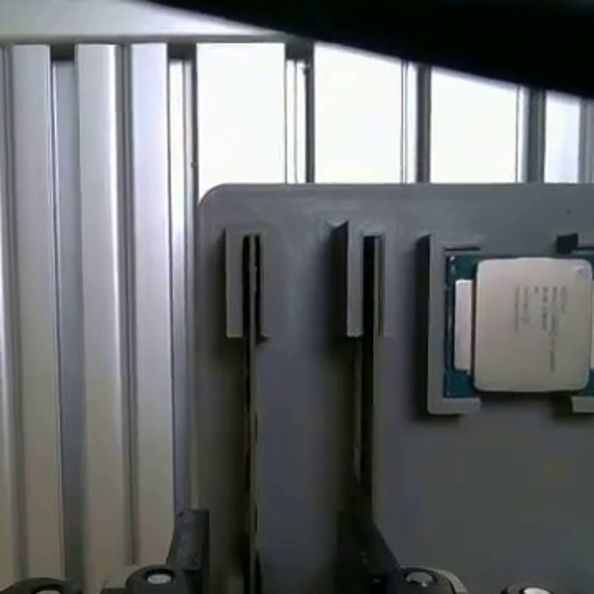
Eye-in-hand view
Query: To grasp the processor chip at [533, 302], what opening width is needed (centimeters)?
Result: 4 cm.
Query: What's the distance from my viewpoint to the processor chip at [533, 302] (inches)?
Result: 8 in.
